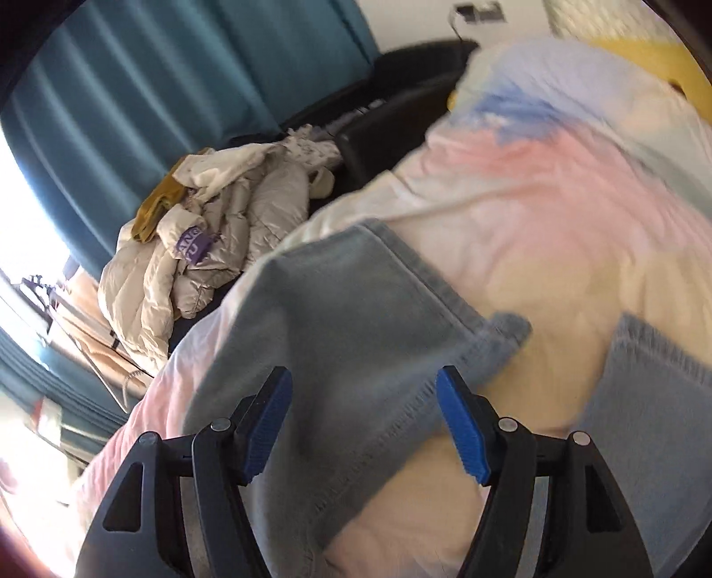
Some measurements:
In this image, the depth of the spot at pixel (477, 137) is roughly 32.4 centimeters.
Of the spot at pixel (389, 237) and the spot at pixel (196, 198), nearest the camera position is the spot at pixel (389, 237).
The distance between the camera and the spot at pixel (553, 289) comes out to 16.7 centimeters.
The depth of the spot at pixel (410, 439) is 14.6 centimeters.
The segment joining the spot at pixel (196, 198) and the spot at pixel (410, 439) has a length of 77.3 centimeters.
